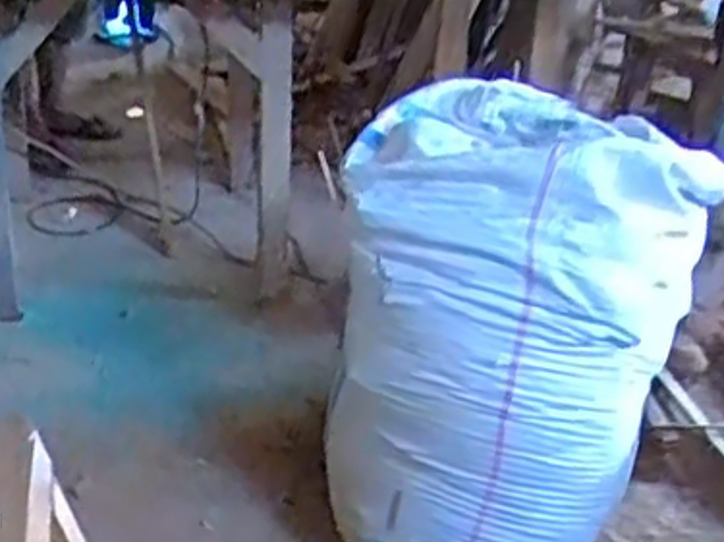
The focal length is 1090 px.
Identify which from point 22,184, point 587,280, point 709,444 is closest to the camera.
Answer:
point 587,280

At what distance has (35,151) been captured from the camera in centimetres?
267.2

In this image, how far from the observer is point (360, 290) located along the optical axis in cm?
145.5

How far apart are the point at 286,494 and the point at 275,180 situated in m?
0.779

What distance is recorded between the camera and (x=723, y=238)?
2039 mm

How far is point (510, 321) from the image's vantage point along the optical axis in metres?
1.370

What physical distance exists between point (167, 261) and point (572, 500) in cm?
127.4

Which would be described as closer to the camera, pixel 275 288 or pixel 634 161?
pixel 634 161

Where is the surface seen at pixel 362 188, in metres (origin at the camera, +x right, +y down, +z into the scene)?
(0.000, -0.106, 1.405)

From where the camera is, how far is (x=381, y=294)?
1.410 meters

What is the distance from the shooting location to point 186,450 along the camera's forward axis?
188.9 cm

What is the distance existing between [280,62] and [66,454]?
36.23 inches

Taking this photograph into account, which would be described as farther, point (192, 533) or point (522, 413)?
point (192, 533)

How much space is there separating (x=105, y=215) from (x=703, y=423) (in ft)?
4.807

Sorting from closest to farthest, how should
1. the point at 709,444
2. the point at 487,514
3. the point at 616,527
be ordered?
the point at 487,514 < the point at 616,527 < the point at 709,444

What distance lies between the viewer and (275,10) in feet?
6.774

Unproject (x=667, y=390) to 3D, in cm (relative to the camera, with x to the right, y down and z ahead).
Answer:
(52.5, 20.7, 193.3)

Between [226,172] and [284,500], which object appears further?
[226,172]

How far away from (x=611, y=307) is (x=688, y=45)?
1.222 metres

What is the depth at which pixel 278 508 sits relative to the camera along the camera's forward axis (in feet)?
5.990

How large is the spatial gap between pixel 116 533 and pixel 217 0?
3.254ft

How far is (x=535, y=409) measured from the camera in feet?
4.672

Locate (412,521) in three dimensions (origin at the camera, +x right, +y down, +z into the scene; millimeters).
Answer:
(69, 348, 1520)
